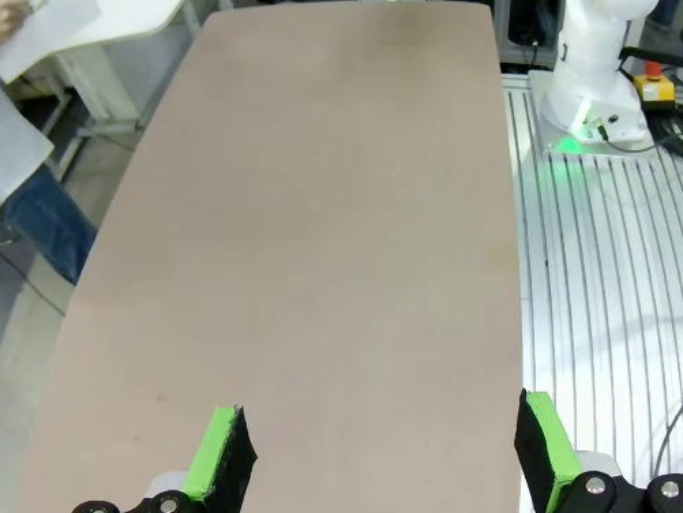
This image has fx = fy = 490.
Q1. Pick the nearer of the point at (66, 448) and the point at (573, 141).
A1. the point at (66, 448)

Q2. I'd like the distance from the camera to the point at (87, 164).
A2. 2127 mm

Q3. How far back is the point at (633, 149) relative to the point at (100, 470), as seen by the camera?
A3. 335 mm

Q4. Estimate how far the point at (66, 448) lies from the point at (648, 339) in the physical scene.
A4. 829 mm

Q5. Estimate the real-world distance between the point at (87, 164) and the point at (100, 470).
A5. 1995 mm

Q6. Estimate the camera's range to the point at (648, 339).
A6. 645 mm

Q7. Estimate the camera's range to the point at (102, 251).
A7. 676 mm

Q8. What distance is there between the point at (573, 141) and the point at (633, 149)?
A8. 129 mm

